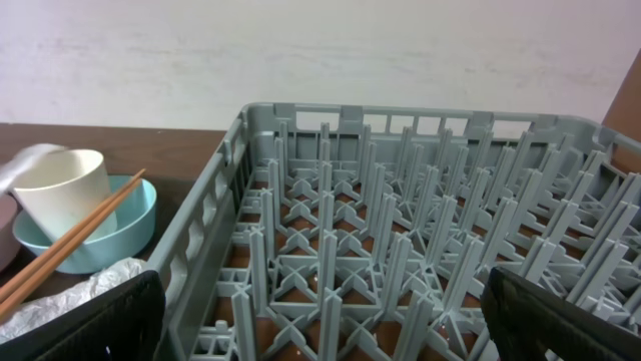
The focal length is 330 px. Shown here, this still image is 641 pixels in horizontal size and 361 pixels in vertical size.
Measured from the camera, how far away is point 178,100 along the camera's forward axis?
22.47 inches

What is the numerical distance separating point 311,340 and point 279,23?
45.4 centimetres

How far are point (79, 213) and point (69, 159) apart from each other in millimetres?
64

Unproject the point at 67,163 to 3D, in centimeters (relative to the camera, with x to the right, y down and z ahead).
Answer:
(-24.5, -1.5, 31.5)

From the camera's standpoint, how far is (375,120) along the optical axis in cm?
52.7

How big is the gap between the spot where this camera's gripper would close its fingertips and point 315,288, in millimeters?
194

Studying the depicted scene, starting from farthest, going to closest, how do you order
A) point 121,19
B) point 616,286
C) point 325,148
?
1. point 121,19
2. point 325,148
3. point 616,286

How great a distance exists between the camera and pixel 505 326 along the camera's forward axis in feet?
0.259

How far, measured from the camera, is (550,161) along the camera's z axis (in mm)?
387

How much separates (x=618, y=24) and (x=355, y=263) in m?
0.572

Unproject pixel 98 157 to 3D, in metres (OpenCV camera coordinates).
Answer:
(-0.212, -0.021, 0.312)

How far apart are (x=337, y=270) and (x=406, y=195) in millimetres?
139

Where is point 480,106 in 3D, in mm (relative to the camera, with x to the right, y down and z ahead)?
(287, -127, 570)

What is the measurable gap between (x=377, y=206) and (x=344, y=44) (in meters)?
0.312

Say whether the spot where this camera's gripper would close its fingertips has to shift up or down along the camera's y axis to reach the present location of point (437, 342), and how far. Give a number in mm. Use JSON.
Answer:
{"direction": "down", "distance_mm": 83}

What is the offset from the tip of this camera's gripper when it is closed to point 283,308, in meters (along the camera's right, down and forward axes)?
(-0.026, 0.066, 0.158)

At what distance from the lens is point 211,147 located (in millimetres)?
537

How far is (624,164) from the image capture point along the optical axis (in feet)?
1.275

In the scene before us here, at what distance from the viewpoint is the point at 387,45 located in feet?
1.711

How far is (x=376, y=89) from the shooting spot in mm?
558

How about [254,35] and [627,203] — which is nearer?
[627,203]

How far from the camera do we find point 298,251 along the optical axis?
0.316 metres

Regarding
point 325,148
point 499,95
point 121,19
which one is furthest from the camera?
point 499,95

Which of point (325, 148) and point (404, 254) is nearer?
point (404, 254)

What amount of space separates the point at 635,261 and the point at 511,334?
35.1cm

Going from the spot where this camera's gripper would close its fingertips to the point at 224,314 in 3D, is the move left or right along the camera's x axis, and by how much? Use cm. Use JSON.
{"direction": "left", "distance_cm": 7.6}

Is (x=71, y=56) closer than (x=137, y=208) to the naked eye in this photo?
No
